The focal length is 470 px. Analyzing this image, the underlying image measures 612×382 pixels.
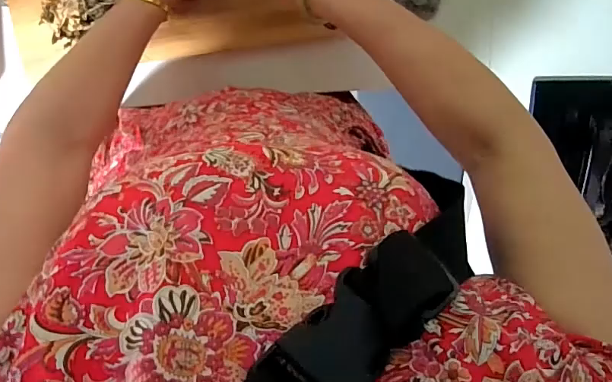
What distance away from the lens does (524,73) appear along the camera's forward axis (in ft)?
2.057

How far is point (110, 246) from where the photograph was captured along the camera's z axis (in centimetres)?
18.4

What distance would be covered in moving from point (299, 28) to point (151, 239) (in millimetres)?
427

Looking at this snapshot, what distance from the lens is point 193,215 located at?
0.634 ft

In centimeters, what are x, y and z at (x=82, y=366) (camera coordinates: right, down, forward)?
(-7.9, 6.8, 15.1)

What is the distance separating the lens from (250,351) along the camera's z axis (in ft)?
0.542

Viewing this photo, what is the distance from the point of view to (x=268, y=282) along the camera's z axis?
185 mm

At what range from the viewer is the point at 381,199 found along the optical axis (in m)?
0.212

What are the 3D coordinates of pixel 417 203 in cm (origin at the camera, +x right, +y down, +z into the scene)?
(5.5, 0.7, 22.7)

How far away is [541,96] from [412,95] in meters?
0.425

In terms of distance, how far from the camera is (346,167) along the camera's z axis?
221 millimetres

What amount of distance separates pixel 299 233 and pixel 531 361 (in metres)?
0.114

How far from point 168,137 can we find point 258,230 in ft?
0.748

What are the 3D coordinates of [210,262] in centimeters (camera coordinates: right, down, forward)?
(-3.7, 2.9, 18.2)

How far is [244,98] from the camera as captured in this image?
1.379ft

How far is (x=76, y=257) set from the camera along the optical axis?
17.7 centimetres
